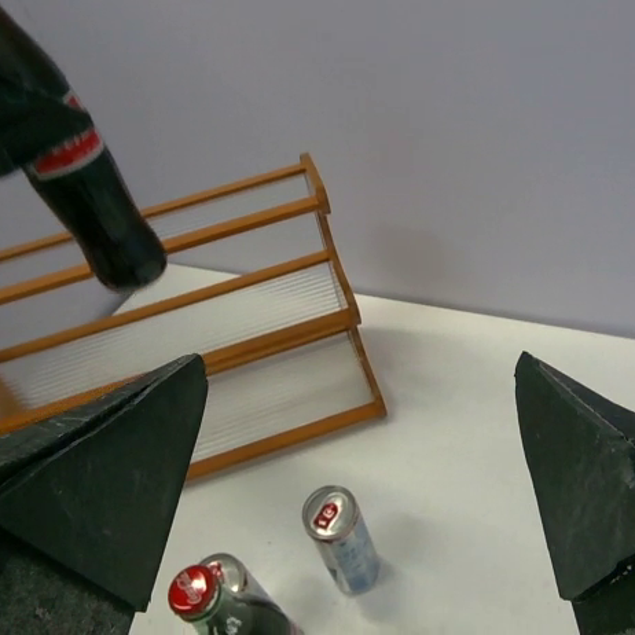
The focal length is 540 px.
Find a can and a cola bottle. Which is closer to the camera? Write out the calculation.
Can: at (330, 514), depth ≈ 48.8 cm
Cola bottle: at (77, 180), depth ≈ 40.7 cm
Compare the depths: 40.7 < 48.8
Closer: cola bottle
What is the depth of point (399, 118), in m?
0.67
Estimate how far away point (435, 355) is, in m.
0.78
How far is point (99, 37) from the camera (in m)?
0.77
